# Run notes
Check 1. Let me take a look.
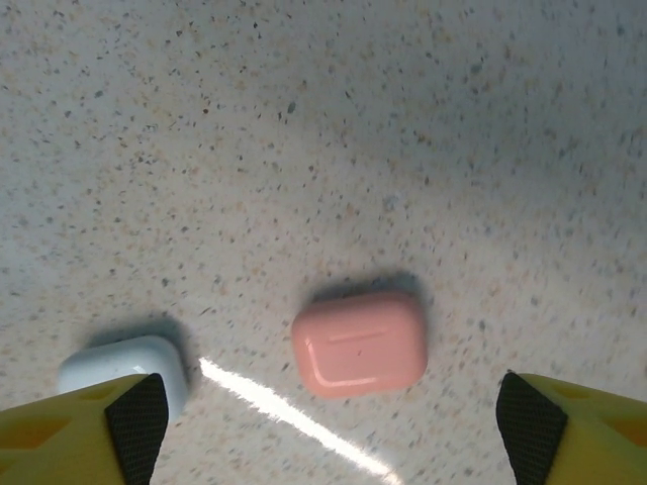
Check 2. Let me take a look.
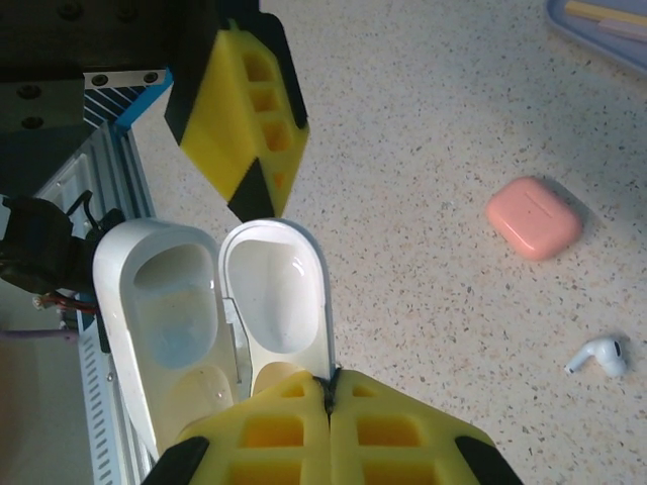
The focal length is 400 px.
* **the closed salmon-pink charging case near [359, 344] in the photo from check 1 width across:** 5.9cm
